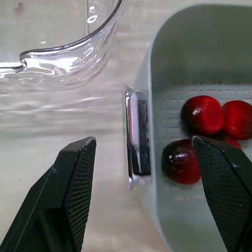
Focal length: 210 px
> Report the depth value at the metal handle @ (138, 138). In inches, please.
That's 3.7 inches.
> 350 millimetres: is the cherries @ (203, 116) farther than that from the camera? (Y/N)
N.
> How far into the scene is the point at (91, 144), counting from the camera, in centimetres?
Around 10.1 centimetres.
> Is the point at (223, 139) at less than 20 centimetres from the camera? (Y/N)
Y.
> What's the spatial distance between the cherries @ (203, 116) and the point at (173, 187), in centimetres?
approx 5.7 centimetres
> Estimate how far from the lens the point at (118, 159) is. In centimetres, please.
About 15.4 centimetres.
